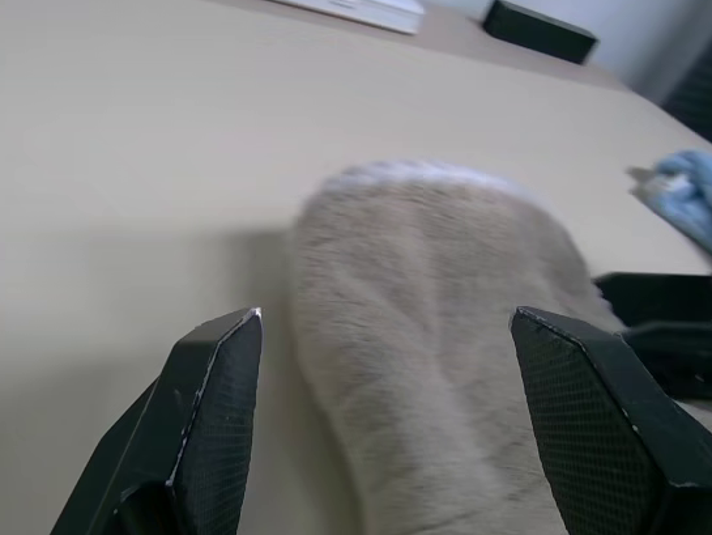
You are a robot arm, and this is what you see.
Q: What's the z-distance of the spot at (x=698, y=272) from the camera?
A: 356 mm
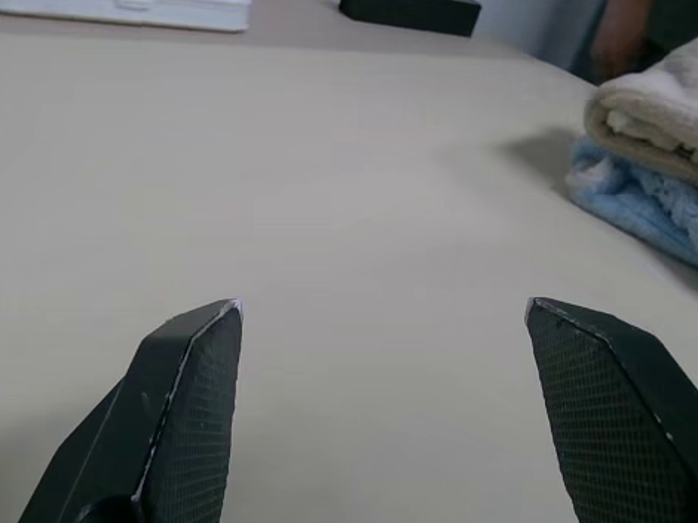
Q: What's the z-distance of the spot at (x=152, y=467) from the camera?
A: 60 mm
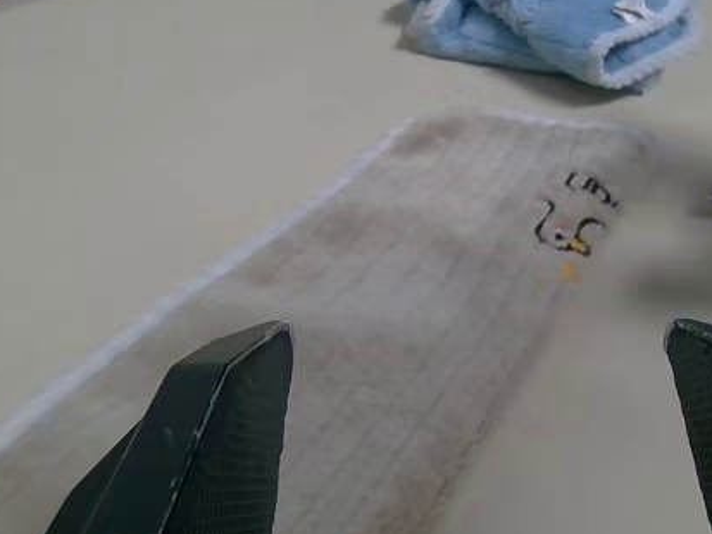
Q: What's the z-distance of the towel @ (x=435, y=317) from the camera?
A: 209 mm
